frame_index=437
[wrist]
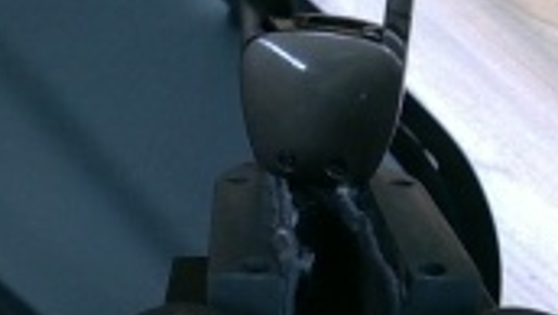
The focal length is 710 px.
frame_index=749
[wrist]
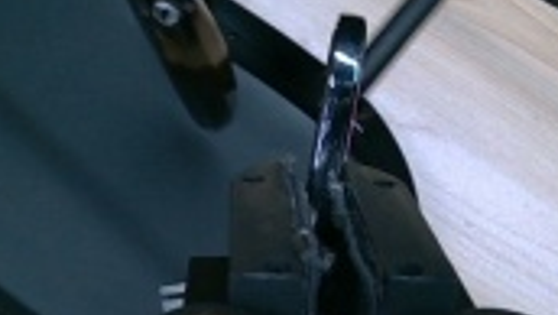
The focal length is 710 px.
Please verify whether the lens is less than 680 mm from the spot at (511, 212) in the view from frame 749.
yes
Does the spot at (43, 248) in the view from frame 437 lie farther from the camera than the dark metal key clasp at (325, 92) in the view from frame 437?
yes
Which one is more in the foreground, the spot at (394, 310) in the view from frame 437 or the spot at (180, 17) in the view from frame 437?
the spot at (394, 310) in the view from frame 437
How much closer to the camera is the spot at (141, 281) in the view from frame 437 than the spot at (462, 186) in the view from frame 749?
46 mm
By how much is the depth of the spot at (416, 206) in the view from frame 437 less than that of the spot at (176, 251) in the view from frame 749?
189 mm
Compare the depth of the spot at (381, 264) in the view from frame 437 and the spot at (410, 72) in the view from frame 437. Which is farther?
the spot at (410, 72) in the view from frame 437
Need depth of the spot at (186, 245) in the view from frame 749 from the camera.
285 mm
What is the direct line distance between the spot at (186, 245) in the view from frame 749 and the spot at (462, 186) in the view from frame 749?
118 mm
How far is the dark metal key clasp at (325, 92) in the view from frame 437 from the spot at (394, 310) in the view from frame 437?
25 mm
